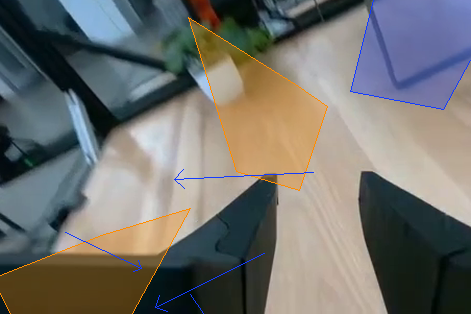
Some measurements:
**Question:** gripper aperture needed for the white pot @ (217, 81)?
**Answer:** 65 mm

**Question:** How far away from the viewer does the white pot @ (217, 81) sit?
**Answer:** 541 mm

